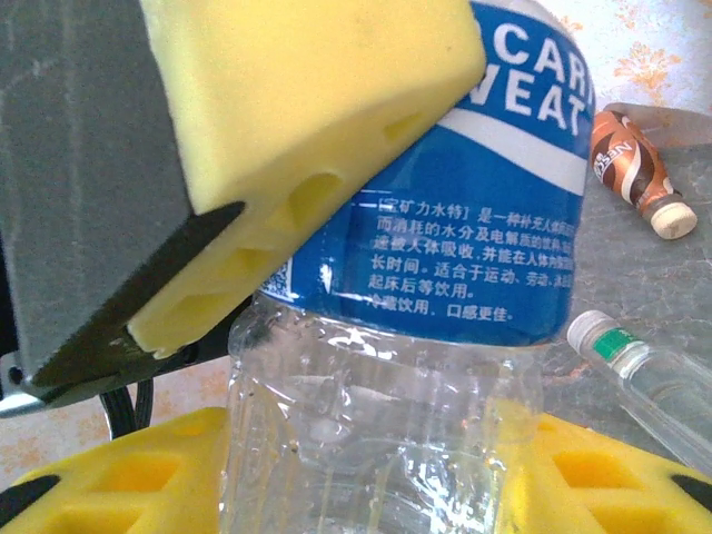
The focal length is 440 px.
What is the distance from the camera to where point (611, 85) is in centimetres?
46.4

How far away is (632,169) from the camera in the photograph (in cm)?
42.4

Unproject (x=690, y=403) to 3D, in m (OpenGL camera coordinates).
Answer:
(0.244, -0.103, -0.318)

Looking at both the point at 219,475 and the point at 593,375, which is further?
the point at 593,375

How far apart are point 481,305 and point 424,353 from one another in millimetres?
11

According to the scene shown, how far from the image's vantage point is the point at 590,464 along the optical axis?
0.07 metres

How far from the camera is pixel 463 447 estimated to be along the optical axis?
0.219 feet

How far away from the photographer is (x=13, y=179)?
0.05 meters

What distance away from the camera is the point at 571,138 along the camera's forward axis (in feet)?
0.21

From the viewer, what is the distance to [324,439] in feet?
0.22

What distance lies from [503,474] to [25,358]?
7.0 centimetres

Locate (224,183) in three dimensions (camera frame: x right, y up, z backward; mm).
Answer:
(-13, 8, -43)

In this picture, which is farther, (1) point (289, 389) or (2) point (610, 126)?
(2) point (610, 126)

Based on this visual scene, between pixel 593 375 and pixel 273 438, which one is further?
pixel 593 375

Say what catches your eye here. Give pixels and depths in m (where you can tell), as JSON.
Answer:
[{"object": "green band", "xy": [612, 343]}, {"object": "brown bottle", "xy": [634, 167], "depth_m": 0.423}]

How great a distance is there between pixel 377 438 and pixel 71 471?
0.05 m

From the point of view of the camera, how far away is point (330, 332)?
0.222 ft

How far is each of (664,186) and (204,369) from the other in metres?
0.70
